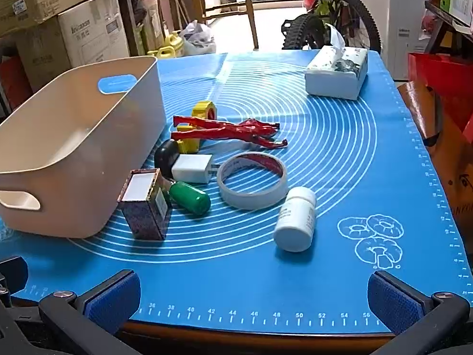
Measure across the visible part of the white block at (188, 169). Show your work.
Real size ≈ 5.1 cm
Opposite edges: (172, 169), (212, 169)
Size in the image = 212 - 172 = 40 px
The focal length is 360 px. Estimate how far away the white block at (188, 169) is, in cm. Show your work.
Depth = focal length × real size / size in the image = 360 × 5.1 / 40 = 45.9 cm
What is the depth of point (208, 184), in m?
0.443
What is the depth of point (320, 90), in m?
0.585
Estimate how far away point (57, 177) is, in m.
0.314
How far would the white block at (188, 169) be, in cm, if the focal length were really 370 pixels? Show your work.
Depth = focal length × real size / size in the image = 370 × 5.1 / 40 = 47.2 cm
